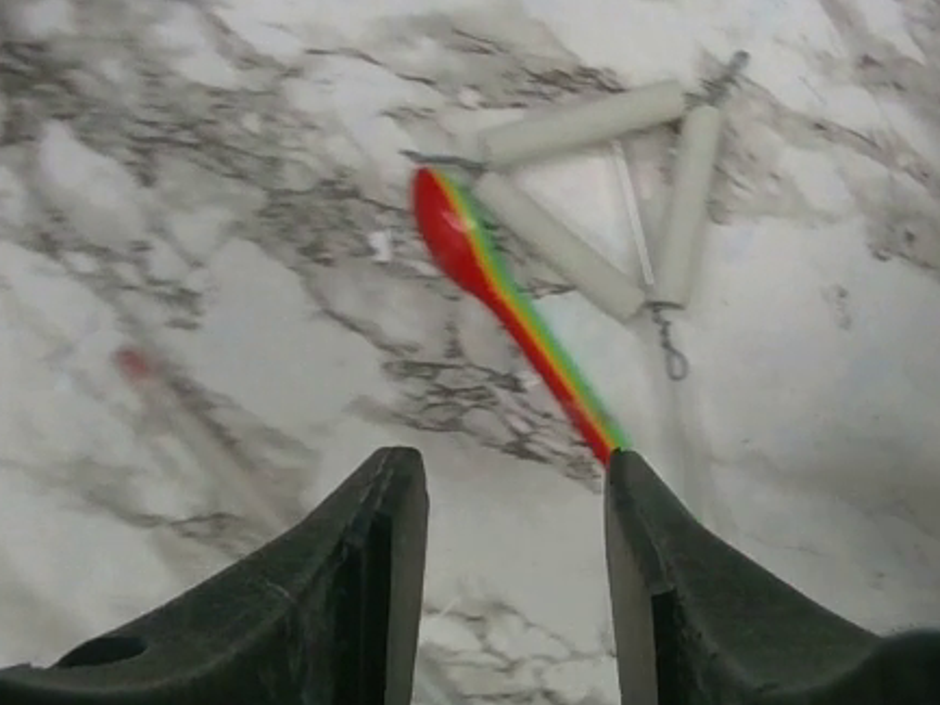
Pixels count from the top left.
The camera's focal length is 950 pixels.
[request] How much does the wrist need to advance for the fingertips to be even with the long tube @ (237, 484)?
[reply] Around 0.059 m forward.
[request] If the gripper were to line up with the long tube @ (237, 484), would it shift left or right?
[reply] I'm going with left.
